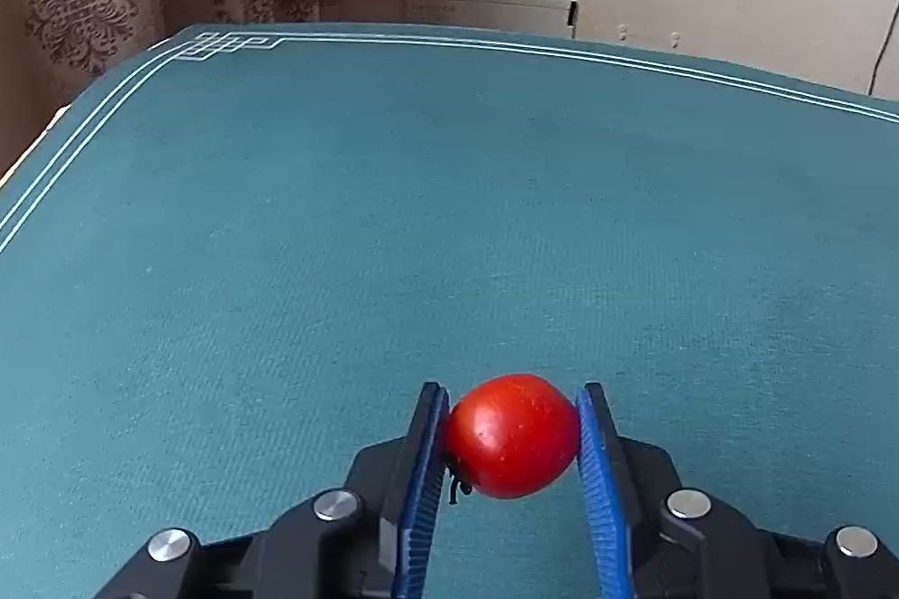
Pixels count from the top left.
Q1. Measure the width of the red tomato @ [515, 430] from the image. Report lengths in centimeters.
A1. 2.7

